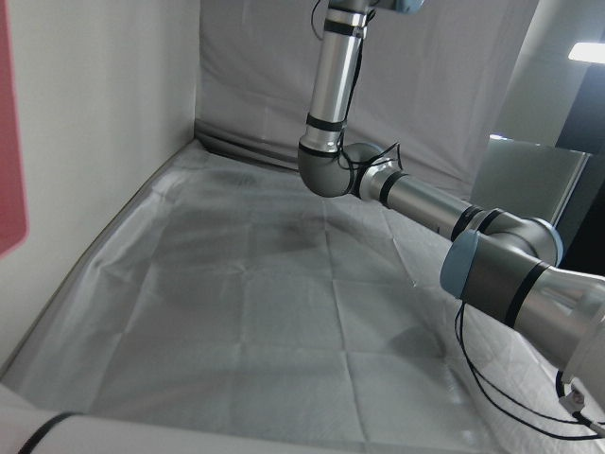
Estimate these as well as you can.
**Given the point at [168, 365] and the point at [283, 58], return the one farther from the camera.**
point at [283, 58]

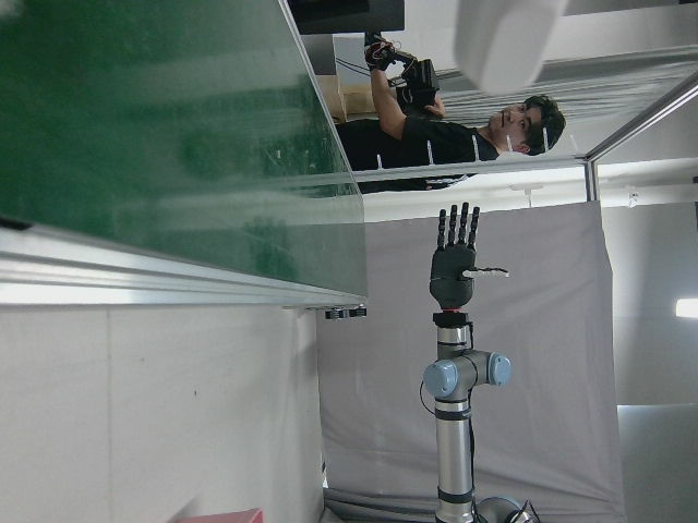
**Given the point at [362, 335] and the point at [113, 182], return the one farther from the camera.**
point at [362, 335]

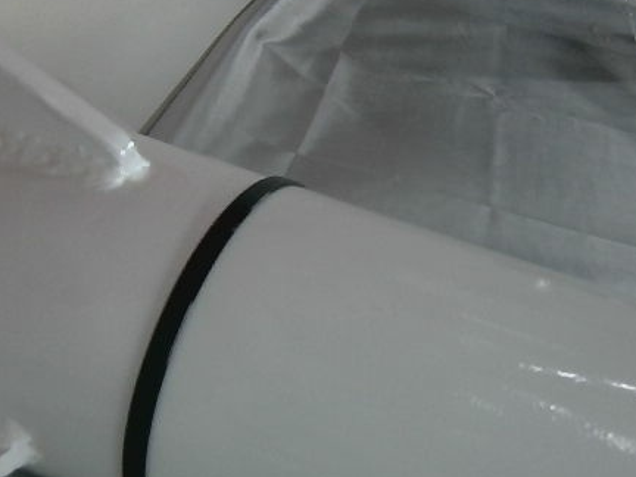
**Given the point at [373, 142] and the point at [368, 0], return the one farther from the camera.**
point at [368, 0]

